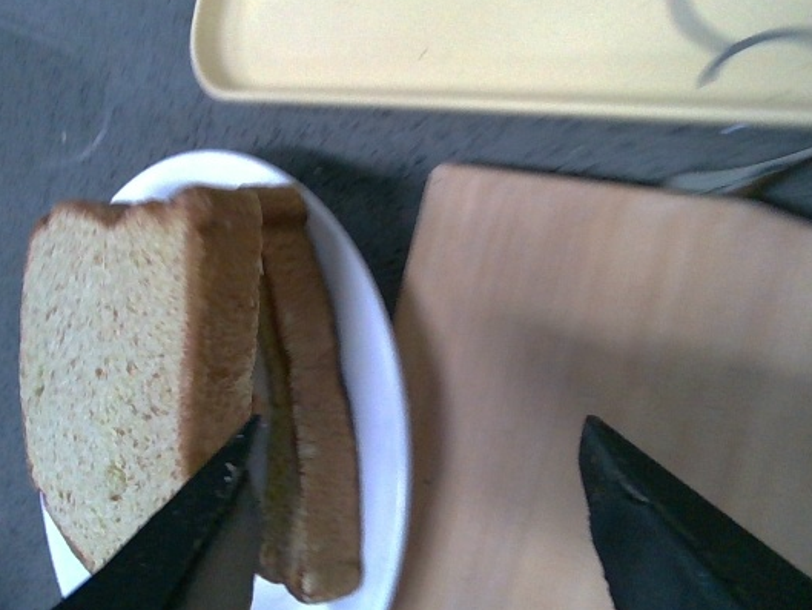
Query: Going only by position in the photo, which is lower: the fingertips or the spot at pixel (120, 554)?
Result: the spot at pixel (120, 554)
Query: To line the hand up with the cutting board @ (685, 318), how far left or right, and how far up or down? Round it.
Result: right 6cm, up 0cm
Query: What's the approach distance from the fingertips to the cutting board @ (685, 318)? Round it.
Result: 3cm
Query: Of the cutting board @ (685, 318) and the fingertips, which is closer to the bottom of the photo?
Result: the fingertips
